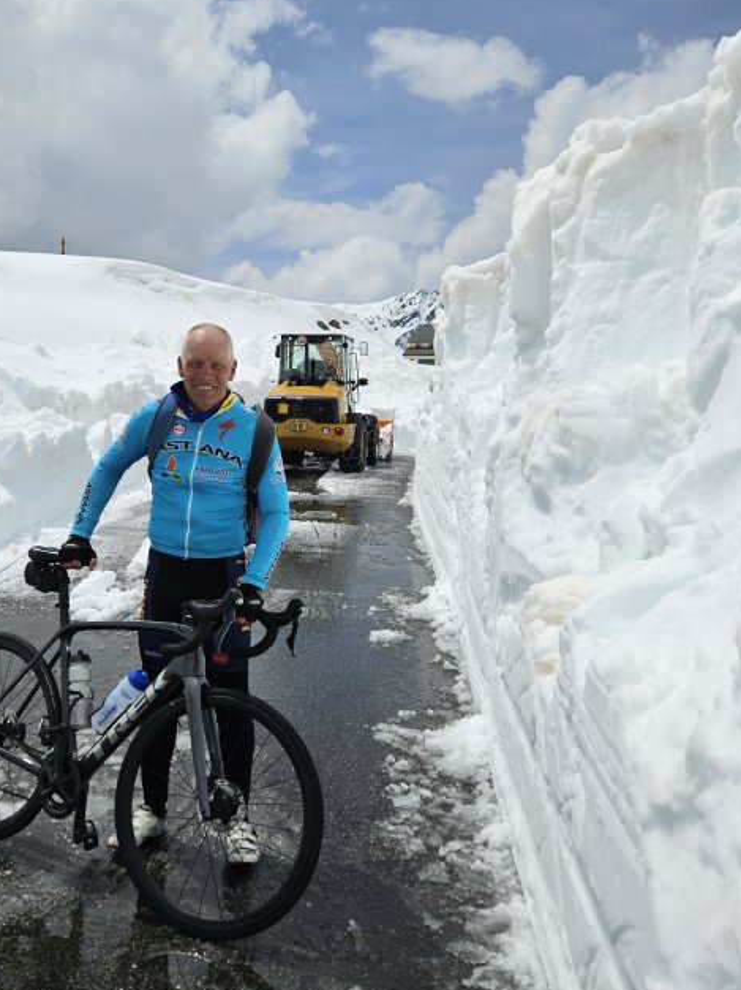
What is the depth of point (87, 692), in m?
3.56
